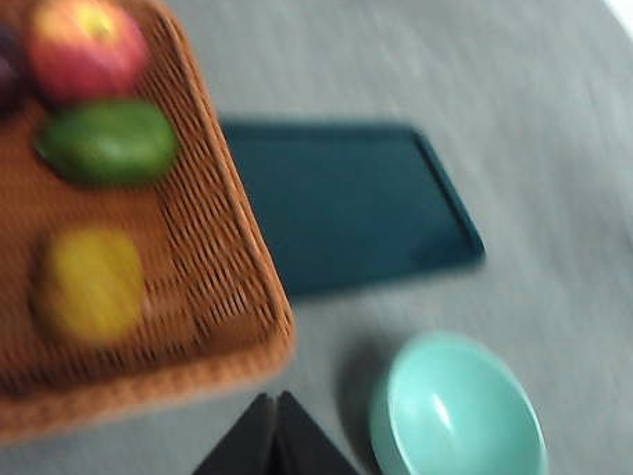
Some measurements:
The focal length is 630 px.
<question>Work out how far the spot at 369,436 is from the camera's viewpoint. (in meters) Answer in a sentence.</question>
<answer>It's roughly 0.422 m from the lens.</answer>
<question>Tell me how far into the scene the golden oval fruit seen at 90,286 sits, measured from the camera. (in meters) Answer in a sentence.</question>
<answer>I'd estimate 0.316 m.</answer>
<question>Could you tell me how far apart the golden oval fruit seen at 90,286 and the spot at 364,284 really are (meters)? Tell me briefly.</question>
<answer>Best guess: 0.229 m.</answer>
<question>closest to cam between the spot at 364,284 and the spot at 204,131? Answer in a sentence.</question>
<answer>The nearer one is the spot at 204,131.</answer>
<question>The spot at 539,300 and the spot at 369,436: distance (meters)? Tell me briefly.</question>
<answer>Roughly 0.247 m.</answer>
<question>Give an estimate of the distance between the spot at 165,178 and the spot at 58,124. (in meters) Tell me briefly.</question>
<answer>Just about 0.079 m.</answer>
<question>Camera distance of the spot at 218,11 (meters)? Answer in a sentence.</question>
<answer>That's 0.573 m.</answer>
